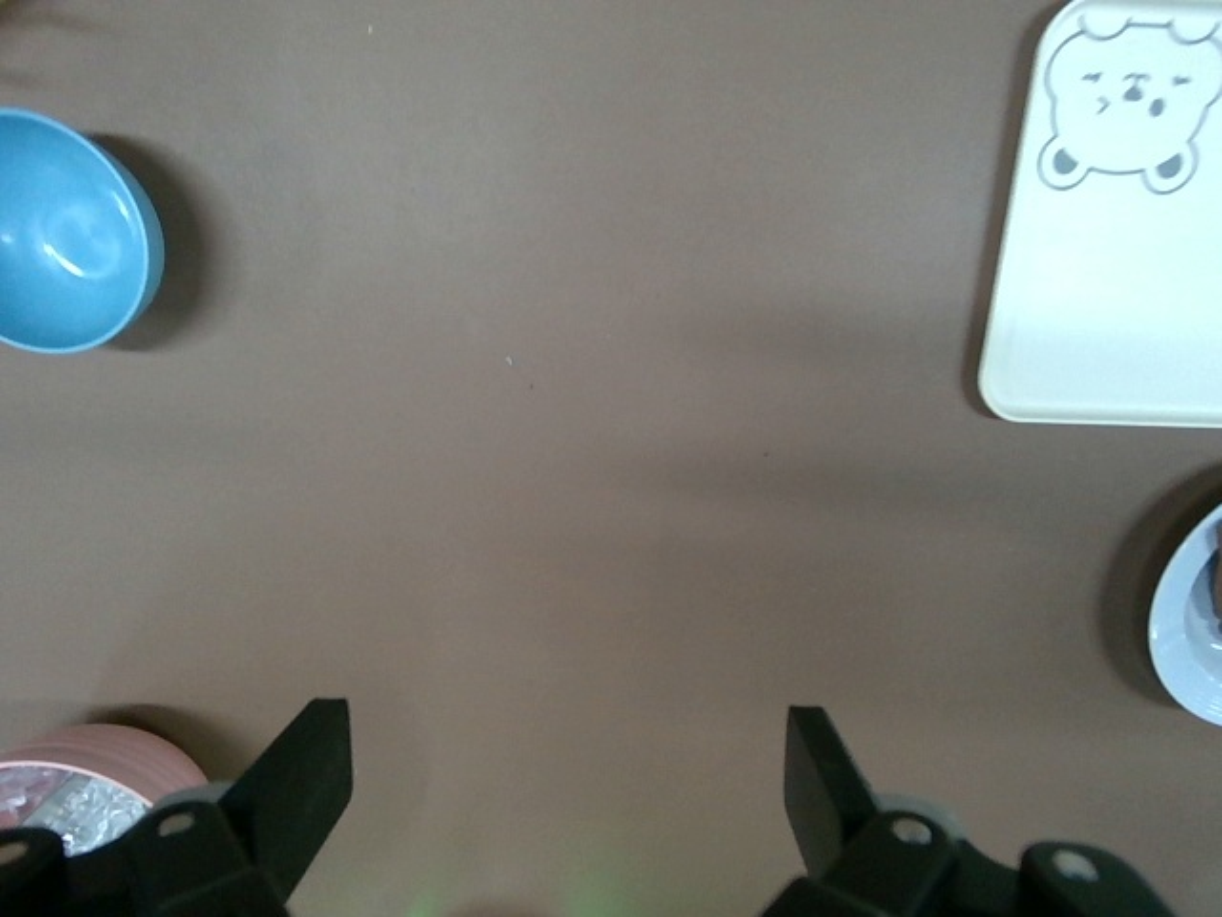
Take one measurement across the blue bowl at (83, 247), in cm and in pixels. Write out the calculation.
Actual span: about 12.5 cm
Opposite edges: (82, 136), (82, 350)
Span in the image = 350 - 136 = 214 px
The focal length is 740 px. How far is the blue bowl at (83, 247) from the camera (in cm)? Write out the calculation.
Depth = focal length * actual span / span in the image = 740 * 12.5 / 214 = 43.2 cm
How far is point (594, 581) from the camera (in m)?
0.558
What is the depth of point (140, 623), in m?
0.559
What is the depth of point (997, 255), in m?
0.496
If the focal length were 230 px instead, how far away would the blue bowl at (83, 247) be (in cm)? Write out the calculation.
Depth = focal length * actual span / span in the image = 230 * 12.5 / 214 = 13.4 cm
